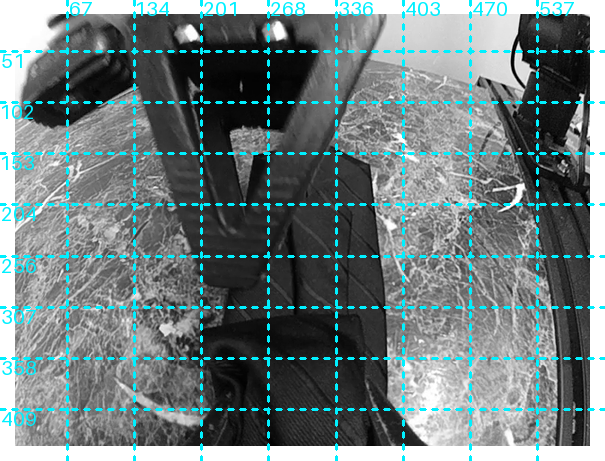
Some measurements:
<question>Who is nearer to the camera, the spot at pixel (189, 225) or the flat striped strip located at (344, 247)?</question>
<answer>the spot at pixel (189, 225)</answer>
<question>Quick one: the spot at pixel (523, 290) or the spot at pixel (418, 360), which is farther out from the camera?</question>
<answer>the spot at pixel (523, 290)</answer>
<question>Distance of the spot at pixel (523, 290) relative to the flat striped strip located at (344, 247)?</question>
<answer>10.0 cm</answer>
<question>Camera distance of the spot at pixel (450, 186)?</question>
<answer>18.7 cm</answer>
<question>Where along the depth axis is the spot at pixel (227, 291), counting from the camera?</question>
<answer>13.0 cm</answer>
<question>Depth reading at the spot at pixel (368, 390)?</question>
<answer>7.9 cm</answer>
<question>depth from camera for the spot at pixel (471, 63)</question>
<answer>41.1 cm</answer>
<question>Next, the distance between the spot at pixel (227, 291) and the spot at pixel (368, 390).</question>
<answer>7.4 cm</answer>
